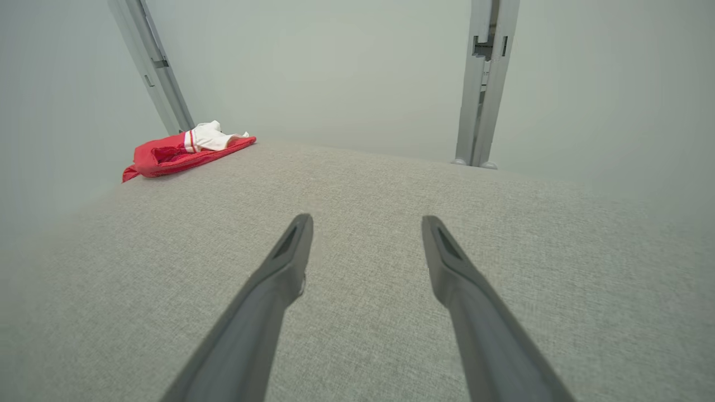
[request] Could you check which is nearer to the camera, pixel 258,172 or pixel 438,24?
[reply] Pixel 258,172 is the nearer one.
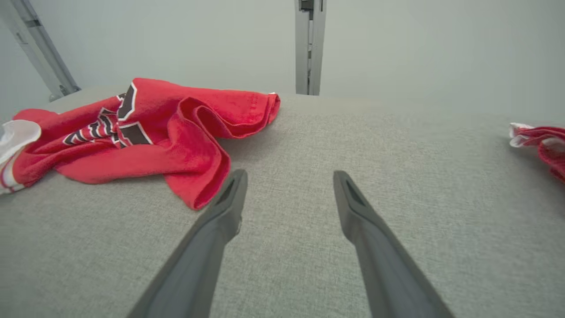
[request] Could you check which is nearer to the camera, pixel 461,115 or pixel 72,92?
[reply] Pixel 461,115 is the nearer one.
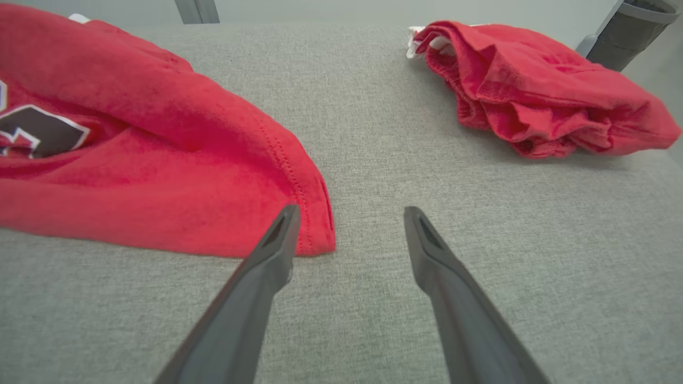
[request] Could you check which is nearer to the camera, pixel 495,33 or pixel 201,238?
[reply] Pixel 201,238 is the nearer one.
